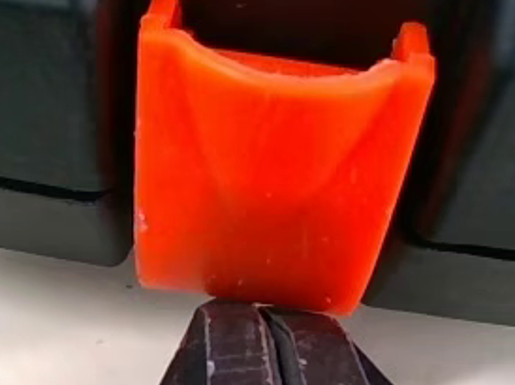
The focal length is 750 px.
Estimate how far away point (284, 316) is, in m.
0.085
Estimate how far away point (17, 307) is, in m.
0.112
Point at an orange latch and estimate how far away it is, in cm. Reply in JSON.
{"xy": [277, 166], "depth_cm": 6.8}
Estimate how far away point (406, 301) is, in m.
0.097
